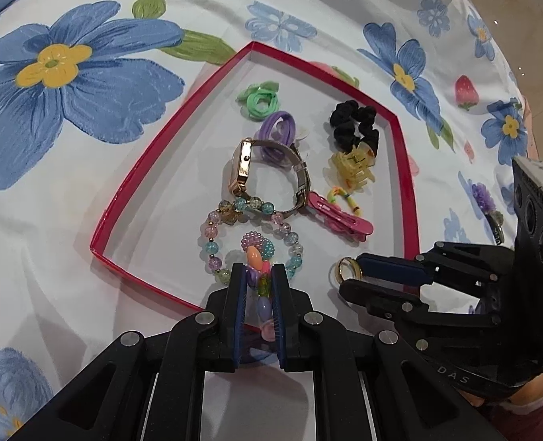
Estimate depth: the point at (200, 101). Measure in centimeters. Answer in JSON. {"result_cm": 17.8}
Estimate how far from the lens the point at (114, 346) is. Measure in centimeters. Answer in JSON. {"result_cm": 5.9}
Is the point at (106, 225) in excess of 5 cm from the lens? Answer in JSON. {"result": true}
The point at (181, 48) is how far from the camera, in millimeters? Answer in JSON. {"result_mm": 199}
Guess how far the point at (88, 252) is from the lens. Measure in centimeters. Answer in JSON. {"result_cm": 10.8}
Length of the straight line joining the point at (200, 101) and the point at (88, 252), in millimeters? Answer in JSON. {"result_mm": 143}
